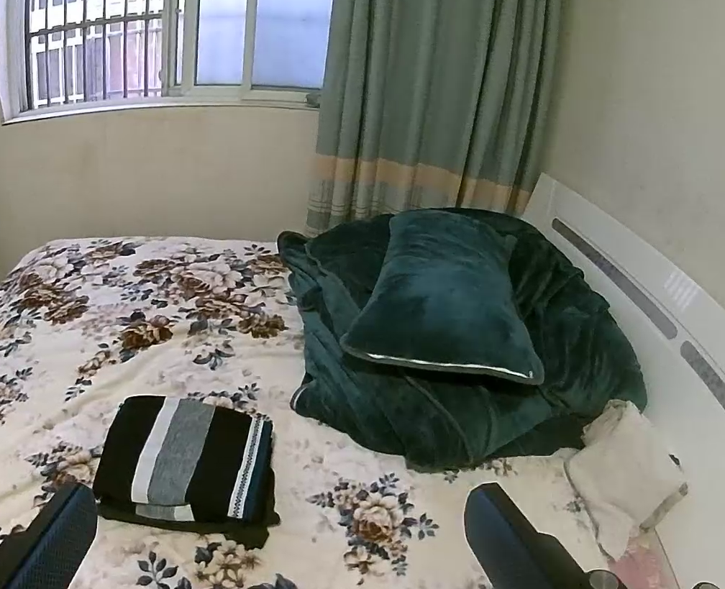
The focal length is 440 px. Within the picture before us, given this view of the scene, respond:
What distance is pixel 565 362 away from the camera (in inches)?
35.38

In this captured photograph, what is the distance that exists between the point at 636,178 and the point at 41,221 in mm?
2276

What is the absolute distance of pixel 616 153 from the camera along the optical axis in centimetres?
119.7

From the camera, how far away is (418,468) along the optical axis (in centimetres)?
82.8

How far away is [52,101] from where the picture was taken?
4.931 feet

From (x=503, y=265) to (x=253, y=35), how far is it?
125.9cm

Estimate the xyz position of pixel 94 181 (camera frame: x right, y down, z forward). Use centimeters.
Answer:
(-107.6, -50.2, 152.9)

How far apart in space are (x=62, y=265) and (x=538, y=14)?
1.977 meters

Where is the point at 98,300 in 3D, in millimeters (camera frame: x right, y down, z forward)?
(-747, 1, 1091)

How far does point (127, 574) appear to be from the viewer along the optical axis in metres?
0.485

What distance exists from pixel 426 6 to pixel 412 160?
60.5 centimetres

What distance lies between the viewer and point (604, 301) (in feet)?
3.536

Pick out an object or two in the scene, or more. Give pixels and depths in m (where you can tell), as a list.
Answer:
- pale cloth [625,475]: 0.768 m
- white headboard [715,388]

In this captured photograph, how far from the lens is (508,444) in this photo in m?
0.876

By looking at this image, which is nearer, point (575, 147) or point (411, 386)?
point (411, 386)

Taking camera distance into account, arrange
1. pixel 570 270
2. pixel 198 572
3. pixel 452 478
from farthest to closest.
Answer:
pixel 570 270 > pixel 452 478 > pixel 198 572

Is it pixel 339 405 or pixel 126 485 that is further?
pixel 339 405

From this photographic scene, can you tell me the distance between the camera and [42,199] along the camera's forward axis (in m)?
1.511
